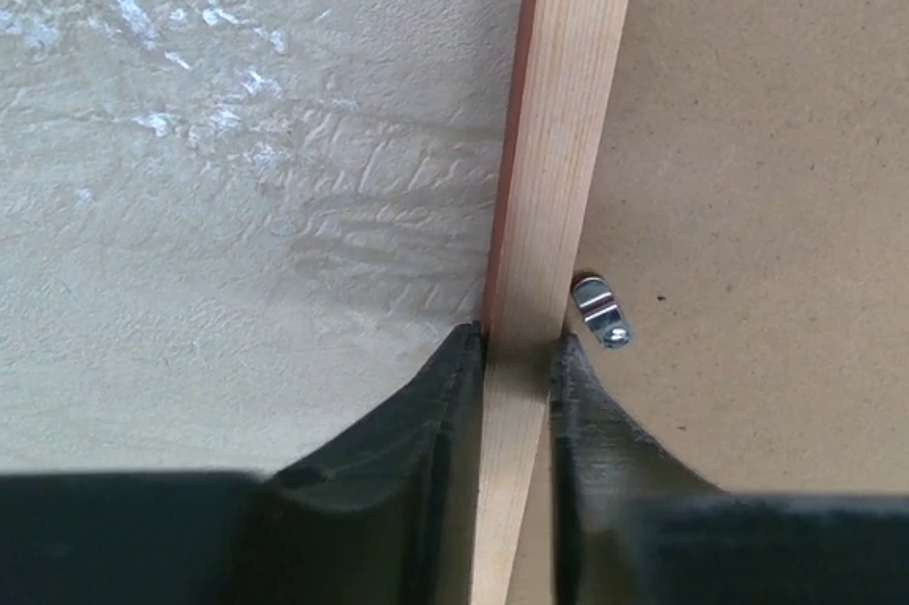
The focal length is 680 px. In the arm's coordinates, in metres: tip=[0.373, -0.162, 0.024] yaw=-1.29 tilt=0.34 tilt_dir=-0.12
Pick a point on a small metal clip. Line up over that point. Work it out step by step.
Small metal clip: pixel (599, 310)
Where the gripper would land: (519, 343)
Gap right in the image: about 0.017 m
Gap up in the image: about 0.006 m
Image right, in the arm's axes = (cos(yaw), sin(yaw)) = (cos(-1.29), sin(-1.29)) = (0.277, -0.961)
Image up, in the arm's axes = (-sin(yaw), cos(yaw)) = (0.961, 0.277)
Move = gap right * image right + gap up * image up = 0.017 * (0.277, -0.961) + 0.006 * (0.961, 0.277) = (0.010, -0.015) m
New position = tip + move = (0.373, -0.162) + (0.010, -0.015) = (0.383, -0.177) m
Distance to move = sqrt(0.010^2 + (-0.015)^2) = 0.018 m
Already lined up (within 0.02 m)? 0.018 < 0.02, so yes
